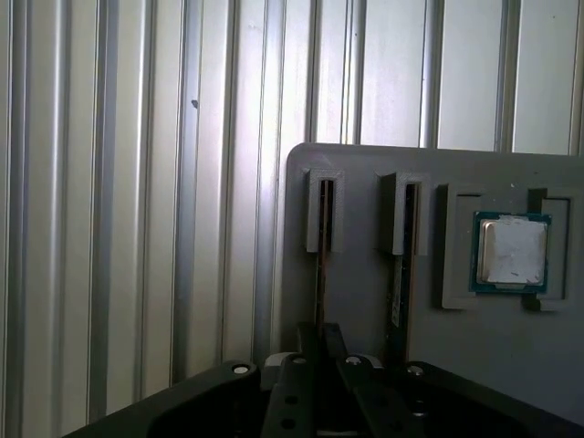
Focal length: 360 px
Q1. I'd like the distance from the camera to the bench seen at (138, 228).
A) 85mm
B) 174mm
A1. B)

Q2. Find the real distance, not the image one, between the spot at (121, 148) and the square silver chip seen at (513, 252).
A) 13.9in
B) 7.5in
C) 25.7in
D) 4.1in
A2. B)

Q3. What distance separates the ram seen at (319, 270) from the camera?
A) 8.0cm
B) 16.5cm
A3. B)

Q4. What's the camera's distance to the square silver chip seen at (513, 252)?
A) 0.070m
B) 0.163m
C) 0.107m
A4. B)

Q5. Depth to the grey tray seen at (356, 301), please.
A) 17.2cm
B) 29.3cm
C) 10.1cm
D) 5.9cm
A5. A)

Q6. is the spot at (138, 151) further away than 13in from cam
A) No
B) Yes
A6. A)

